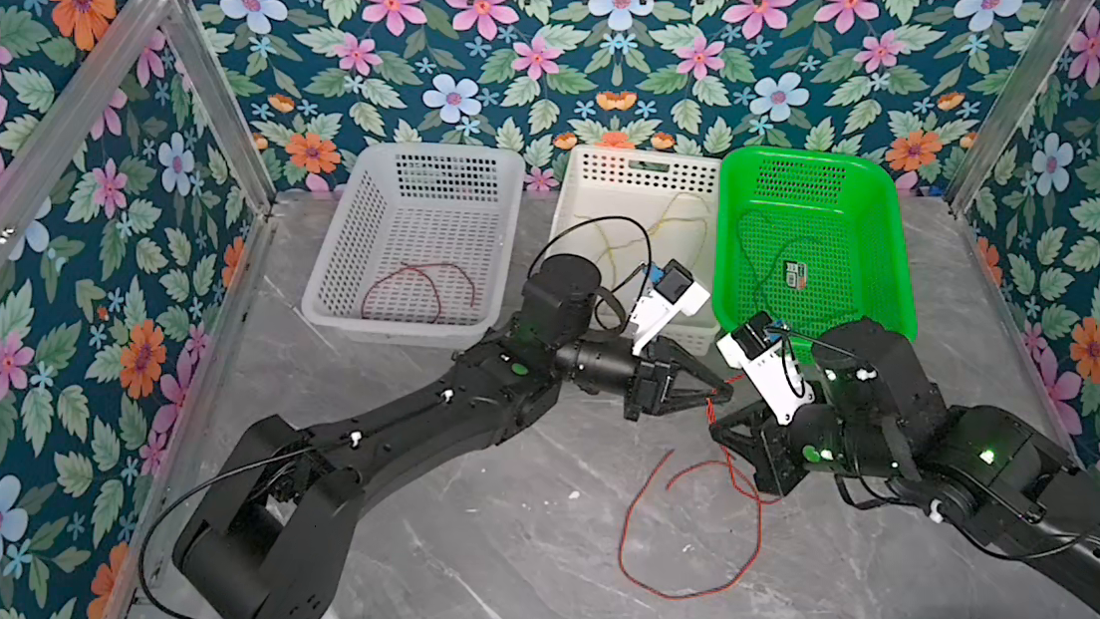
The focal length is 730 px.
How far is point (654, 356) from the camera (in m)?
0.666
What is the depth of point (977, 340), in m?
1.053
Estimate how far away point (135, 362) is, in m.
0.932
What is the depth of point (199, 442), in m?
0.959
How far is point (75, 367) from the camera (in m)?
0.826
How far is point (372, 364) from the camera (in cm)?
102.2
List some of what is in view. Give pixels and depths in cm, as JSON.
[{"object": "green cable", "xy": [758, 278], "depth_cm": 110.5}, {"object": "white mesh basket", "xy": [422, 239], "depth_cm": 115.6}, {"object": "green plastic basket", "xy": [815, 240], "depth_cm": 115.8}]
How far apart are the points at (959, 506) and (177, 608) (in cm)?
82.0
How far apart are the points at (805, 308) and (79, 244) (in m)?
0.941
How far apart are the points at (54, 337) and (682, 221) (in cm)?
84.6
